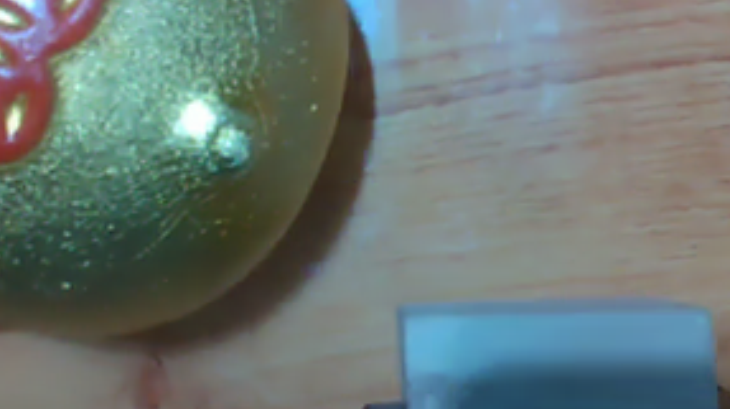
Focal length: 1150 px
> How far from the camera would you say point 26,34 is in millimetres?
202 millimeters
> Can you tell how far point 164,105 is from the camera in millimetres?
211 millimeters
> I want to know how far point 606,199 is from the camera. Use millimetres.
321 millimeters
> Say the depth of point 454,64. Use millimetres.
321 millimeters
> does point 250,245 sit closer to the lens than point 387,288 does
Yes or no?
yes
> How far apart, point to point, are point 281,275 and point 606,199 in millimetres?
93 millimeters
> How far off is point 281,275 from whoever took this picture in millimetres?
324 millimeters
